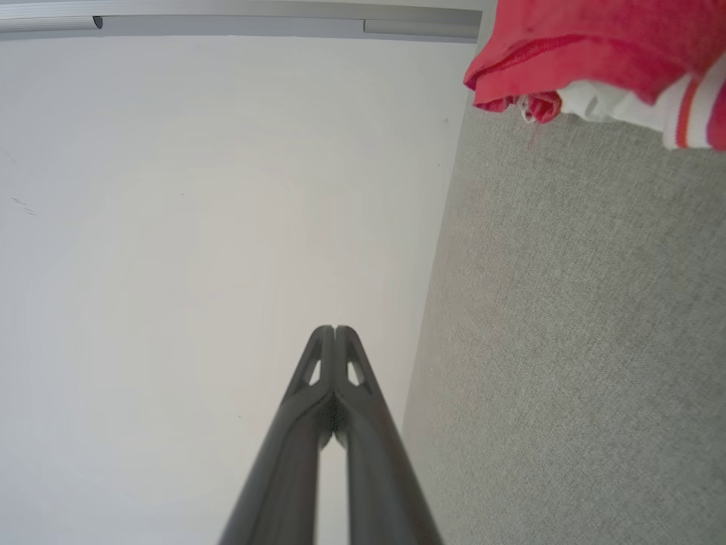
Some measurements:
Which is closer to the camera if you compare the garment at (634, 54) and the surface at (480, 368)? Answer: the garment at (634, 54)
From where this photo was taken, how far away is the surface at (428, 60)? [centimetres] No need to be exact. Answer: 53 cm
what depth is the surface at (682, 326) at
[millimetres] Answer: 146 mm
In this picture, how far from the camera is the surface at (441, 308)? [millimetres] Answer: 395 mm
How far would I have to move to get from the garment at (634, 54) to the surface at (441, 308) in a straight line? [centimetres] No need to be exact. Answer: 31 cm
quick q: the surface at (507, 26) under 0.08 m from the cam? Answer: no
